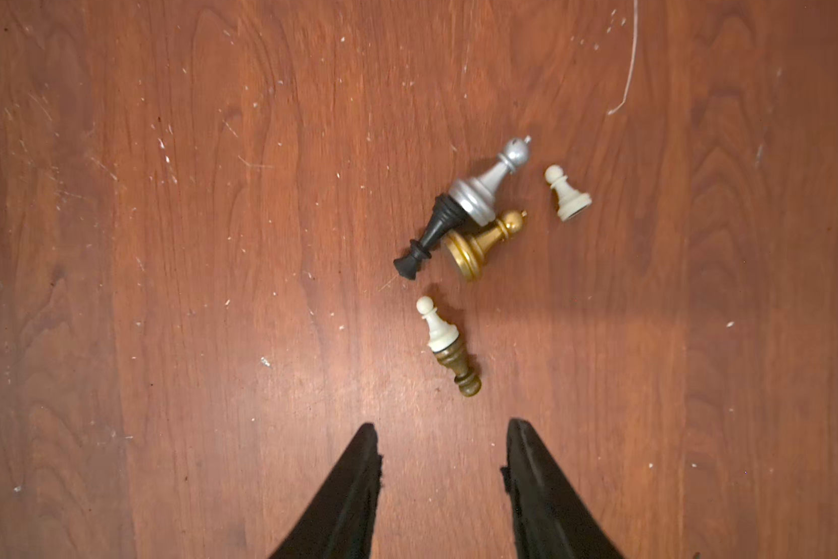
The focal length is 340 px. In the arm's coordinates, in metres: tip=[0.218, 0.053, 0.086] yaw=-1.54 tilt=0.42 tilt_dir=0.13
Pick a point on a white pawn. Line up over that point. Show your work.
White pawn: at (573, 201)
Spot straight below the gripper: (457, 359)
Error right in the picture ≈ 0.052 m
Error up in the picture ≈ 0.068 m
Picture right, in the arm's axes = (cos(yaw), sin(yaw)) = (cos(-1.54), sin(-1.54)) = (0.031, -1.000)
Picture up, in the arm's axes = (-sin(yaw), cos(yaw)) = (1.000, 0.031)
Move = error right × picture right + error up × picture up = 0.052 × (0.031, -1.000) + 0.068 × (1.000, 0.031) = (0.070, -0.050) m
Goal = tip + move = (0.218, 0.053) + (0.070, -0.050) = (0.288, 0.003) m
Length of the move = √(0.070² + (-0.050)²) = 0.086 m
Lined up already (within 0.02 m)? 0.086 ≥ 0.02, so no
